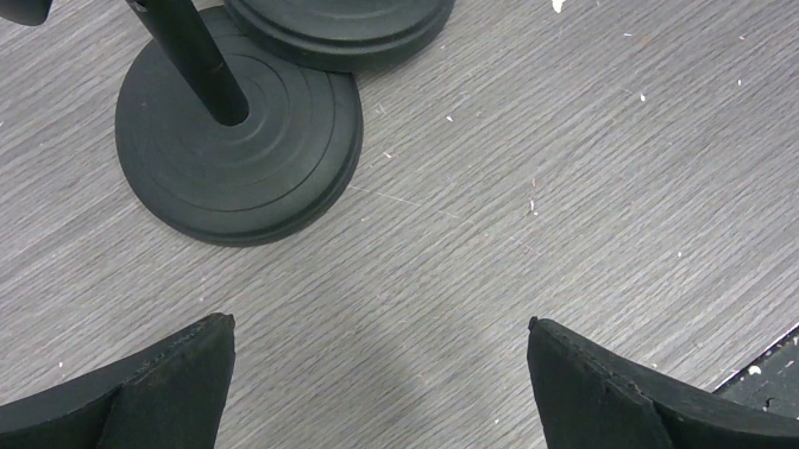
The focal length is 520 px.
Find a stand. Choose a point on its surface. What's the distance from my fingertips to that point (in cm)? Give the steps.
Where the fingertips would meet: at (379, 328), depth ≈ 14.9 cm
Stand: at (338, 25), depth ≈ 21.6 cm
Ahead = object depth − fingertip depth = 21.6 − 14.9 = 6.7 cm
Right of the fingertips ≈ -1.9 cm
Down from the fingertips ≈ -12.0 cm
Distance = √(ahead² + right² + down²) = √(6.7² + (-1.9)² + (-12.0)²) = 13.9 cm
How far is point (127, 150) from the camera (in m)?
0.223
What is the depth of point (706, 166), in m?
0.244
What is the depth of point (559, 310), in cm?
23.3
